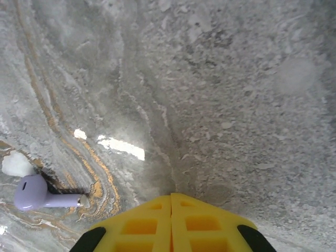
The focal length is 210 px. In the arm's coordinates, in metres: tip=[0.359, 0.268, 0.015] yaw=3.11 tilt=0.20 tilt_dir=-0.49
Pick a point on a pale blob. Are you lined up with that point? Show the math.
Pale blob: pixel (16, 163)
Where the gripper would land: (171, 202)
Offset right in the picture ≈ -0.078 m
Offset up in the picture ≈ 0.014 m
Picture right, in the arm's axes = (cos(yaw), sin(yaw)) = (cos(3.11), sin(3.11)) = (-1.000, 0.032)
Picture up, in the arm's axes = (-sin(yaw), cos(yaw)) = (-0.032, -1.000)
Move = offset right × picture right + offset up × picture up = -0.078 × (-1.000, 0.032) + 0.014 × (-0.032, -1.000) = (0.078, -0.016) m
Goal = tip + move = (0.359, 0.268) + (0.078, -0.016) = (0.437, 0.252) m
Length of the move = √(0.078² + (-0.016)²) = 0.080 m
Lined up (within 0.02 m)? 0.080 ≥ 0.02, so no
